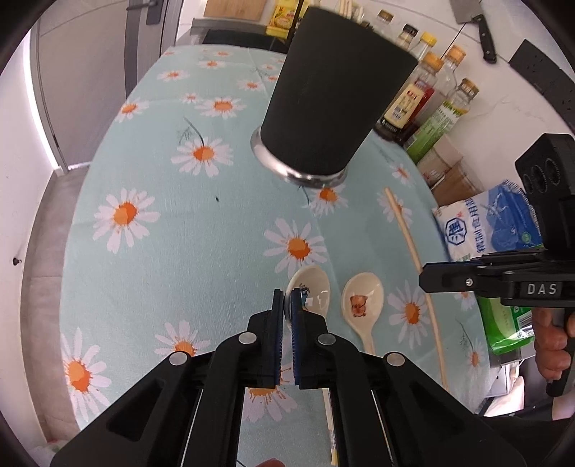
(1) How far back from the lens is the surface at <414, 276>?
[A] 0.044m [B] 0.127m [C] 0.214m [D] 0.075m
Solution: C
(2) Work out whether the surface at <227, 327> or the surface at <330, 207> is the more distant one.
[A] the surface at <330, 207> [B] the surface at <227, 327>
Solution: A
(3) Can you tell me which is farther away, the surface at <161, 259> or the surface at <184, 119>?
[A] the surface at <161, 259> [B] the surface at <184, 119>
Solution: B
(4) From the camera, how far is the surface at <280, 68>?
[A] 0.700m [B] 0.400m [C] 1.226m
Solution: B
